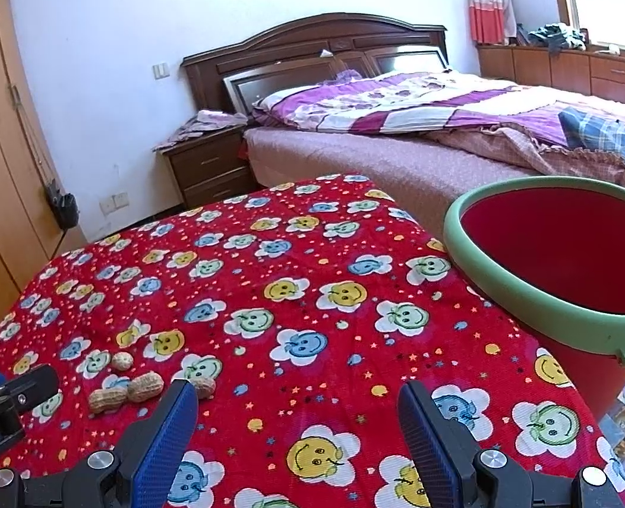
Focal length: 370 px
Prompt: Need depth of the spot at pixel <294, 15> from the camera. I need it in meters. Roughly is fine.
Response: That's 2.07 meters.

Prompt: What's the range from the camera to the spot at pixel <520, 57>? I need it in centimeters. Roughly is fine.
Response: Looks like 249 centimeters.

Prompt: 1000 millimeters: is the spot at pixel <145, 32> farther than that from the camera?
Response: yes

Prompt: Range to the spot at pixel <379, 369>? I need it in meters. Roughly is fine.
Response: About 0.21 meters.

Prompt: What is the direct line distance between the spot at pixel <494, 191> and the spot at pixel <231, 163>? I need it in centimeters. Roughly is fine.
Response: approx 171 centimeters

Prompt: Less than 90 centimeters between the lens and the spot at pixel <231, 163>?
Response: no

